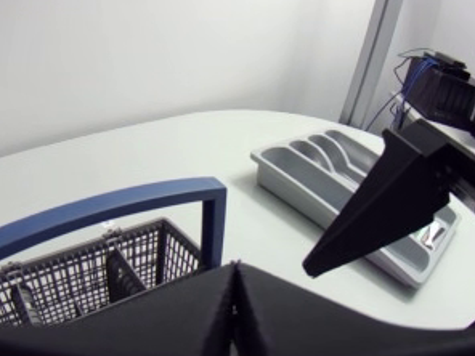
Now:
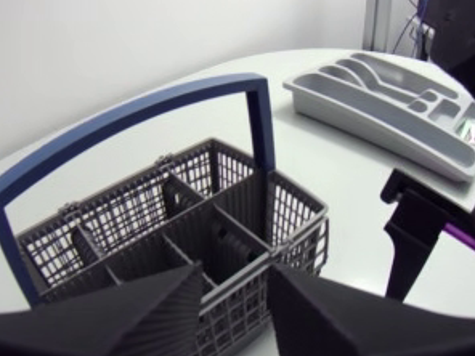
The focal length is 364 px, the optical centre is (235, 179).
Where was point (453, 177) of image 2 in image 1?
[400, 279]
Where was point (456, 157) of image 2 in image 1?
[408, 258]
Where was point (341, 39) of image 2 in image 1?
[321, 100]
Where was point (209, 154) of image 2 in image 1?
[158, 233]
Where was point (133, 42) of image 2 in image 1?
[114, 76]
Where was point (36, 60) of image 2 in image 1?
[13, 76]
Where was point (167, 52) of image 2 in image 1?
[145, 91]
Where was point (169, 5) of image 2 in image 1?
[156, 45]
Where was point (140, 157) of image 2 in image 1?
hidden
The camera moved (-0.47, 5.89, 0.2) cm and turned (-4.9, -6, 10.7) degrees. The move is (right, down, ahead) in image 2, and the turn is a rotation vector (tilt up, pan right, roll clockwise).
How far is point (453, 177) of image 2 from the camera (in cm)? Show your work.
Same point in image 1: (400, 279)
Lens distortion: too large to triangulate
Depth by eye ≈ 46.7 cm
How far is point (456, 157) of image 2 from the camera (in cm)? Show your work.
Same point in image 1: (408, 258)
Lens distortion: too large to triangulate
Depth by eye ≈ 51.6 cm
